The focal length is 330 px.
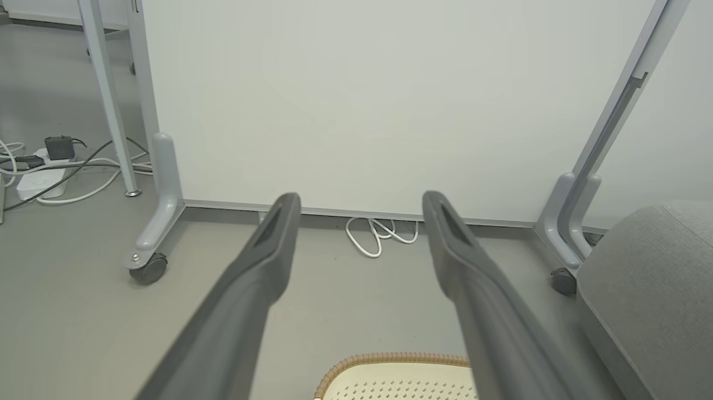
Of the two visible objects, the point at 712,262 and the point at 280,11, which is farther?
the point at 280,11

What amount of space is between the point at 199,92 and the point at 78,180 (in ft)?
1.85

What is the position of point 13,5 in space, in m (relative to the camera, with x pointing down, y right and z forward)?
(-1.387, -2.462, 2.194)

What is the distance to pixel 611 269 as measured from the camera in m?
0.56

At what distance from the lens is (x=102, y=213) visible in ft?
2.71

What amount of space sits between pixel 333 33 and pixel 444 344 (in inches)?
24.71

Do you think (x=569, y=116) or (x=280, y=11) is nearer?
(x=280, y=11)

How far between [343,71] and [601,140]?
634 mm

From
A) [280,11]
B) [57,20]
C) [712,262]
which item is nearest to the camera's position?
[712,262]

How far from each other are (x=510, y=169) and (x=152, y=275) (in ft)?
2.69

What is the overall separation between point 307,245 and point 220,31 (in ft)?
1.63

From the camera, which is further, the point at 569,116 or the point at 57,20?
the point at 57,20

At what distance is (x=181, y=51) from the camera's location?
596 mm

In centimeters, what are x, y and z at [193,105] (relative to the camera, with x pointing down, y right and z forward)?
(-19.1, -32.6, 65.6)

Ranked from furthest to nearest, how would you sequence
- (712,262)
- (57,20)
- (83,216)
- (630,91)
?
(57,20), (83,216), (630,91), (712,262)

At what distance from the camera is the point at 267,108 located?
0.67m

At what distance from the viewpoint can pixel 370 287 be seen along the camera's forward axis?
0.73 m

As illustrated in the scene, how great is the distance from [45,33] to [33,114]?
1470 millimetres

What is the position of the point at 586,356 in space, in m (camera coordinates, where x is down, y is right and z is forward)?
(0.319, 0.464, 0.646)

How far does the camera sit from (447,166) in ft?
2.50

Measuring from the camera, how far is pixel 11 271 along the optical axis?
2.150ft

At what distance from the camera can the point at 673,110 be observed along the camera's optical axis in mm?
696

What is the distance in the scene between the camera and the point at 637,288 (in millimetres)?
501
